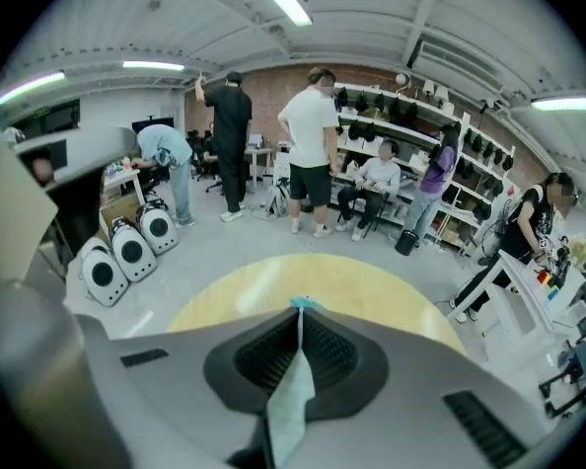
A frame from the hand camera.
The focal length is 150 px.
Operator: Check which of the shelves at pixel (375, 120) and pixel (318, 123) is farther from the camera.
1: the shelves at pixel (375, 120)
2: pixel (318, 123)
Robot: 1: the shelves at pixel (375, 120)
Operator: Is pixel (181, 187) nearer the camera than pixel (227, 215), or is it the reverse?
1: pixel (227, 215)
2: pixel (181, 187)
Robot: 2: pixel (181, 187)
Operator: does pixel (295, 214) exceed 140 centimeters in distance from the camera
1: No
2: Yes
Robot: 2: Yes
